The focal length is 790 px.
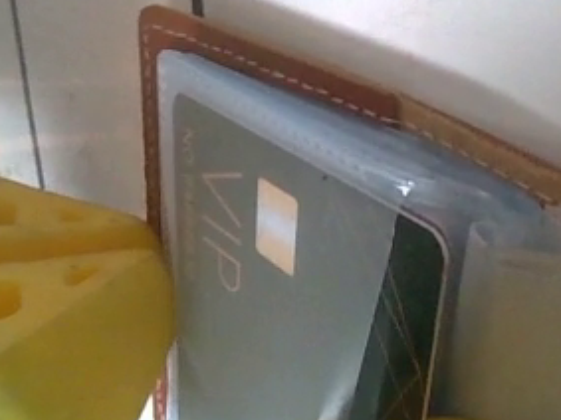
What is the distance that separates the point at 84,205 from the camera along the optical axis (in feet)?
0.473

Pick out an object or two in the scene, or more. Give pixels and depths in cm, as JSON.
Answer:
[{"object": "grey card", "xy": [262, 264], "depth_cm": 10.9}, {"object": "dark credit card", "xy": [411, 323], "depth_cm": 8.7}]

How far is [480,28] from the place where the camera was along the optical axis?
0.080 meters

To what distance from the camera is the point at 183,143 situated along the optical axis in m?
0.120

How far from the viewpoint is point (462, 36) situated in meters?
0.083

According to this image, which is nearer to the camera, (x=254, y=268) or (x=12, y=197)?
(x=254, y=268)

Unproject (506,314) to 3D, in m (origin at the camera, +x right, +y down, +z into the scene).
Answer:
(0.024, 0.011, 0.081)

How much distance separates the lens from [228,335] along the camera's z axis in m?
0.121

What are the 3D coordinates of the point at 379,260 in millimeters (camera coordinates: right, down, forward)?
(11, 6, 89)

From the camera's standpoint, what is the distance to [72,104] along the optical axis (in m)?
0.190

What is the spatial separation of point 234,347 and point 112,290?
0.021m

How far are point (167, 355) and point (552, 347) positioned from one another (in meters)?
0.077

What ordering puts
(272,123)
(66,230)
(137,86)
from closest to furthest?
(272,123) < (66,230) < (137,86)

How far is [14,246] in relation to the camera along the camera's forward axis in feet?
0.438

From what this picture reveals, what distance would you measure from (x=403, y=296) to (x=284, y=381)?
3.1 centimetres

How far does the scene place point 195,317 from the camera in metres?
0.130

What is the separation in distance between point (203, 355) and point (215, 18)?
5.4 centimetres

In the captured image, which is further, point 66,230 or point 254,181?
point 66,230
